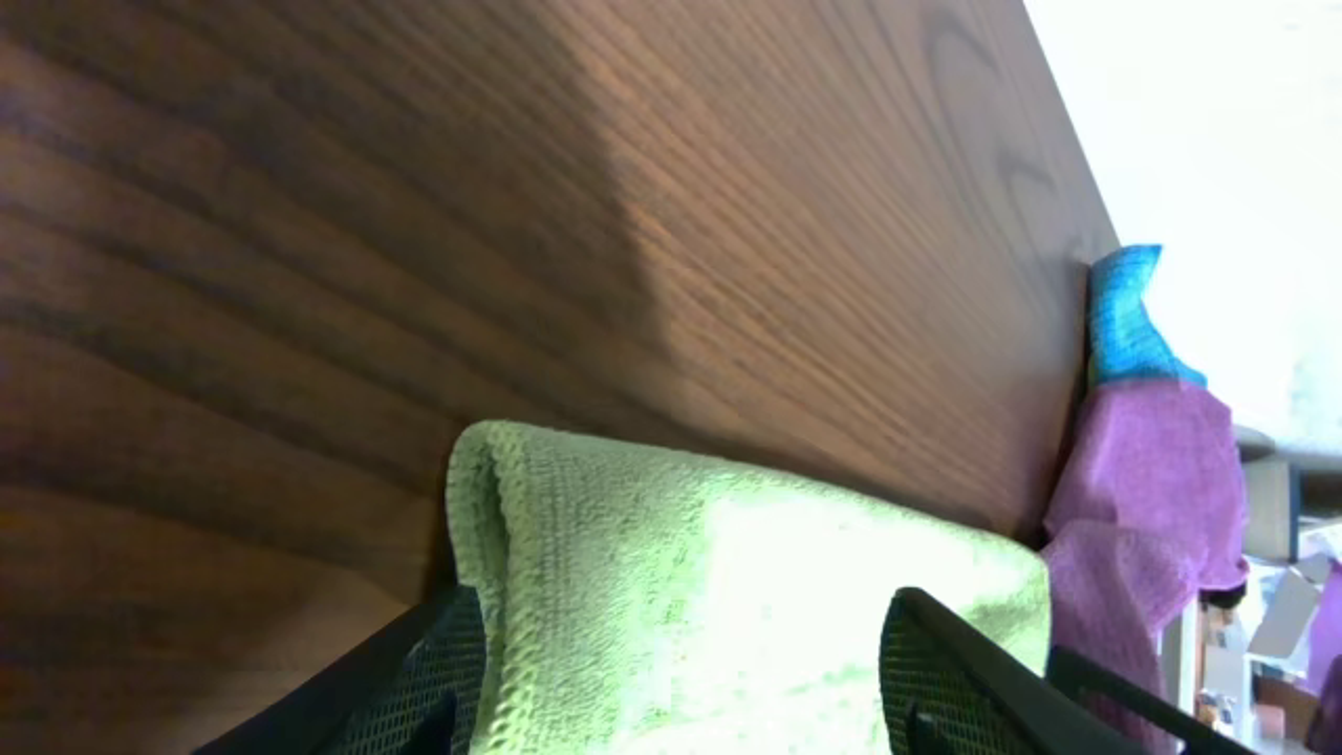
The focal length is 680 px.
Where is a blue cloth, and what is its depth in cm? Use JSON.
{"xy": [1135, 355], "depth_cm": 47.2}
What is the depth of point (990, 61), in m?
0.332
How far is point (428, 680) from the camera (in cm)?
7.7
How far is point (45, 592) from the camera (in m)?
0.082
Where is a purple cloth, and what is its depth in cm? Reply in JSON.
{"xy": [1148, 510], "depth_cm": 43.6}
